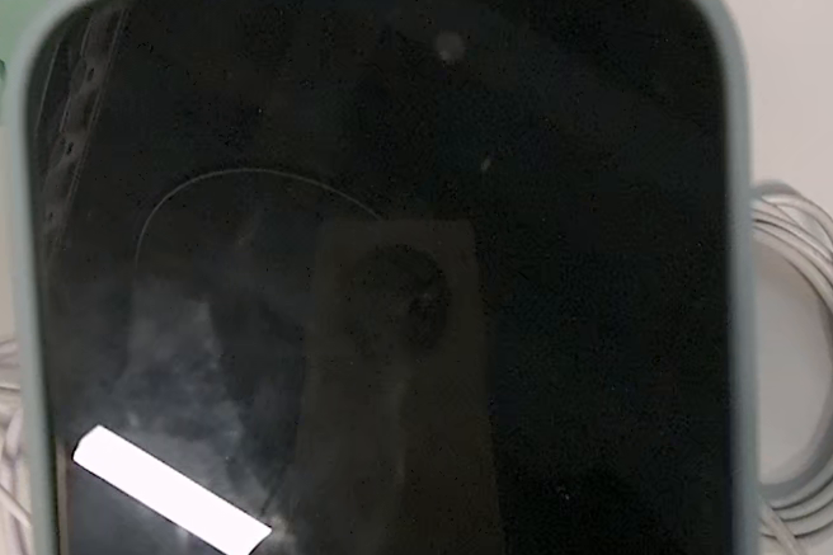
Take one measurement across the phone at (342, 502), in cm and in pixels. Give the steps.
True span ≈ 6.6 cm
Edge pixels: (35, 512), (748, 490)
Span in the image = √((748 − 35)² + (512 − 490)²) = 713 px
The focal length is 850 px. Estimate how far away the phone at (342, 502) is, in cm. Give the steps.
Distance from the camera = focal length × true span / span in the image = 850 × 6.6 / 713 = 7.9 cm
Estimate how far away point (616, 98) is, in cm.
7.9
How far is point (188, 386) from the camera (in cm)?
7.9
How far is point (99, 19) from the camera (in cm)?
7.7
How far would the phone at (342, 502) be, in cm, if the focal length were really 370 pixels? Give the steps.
Distance from the camera = focal length × true span / span in the image = 370 × 6.6 / 713 = 3.4 cm
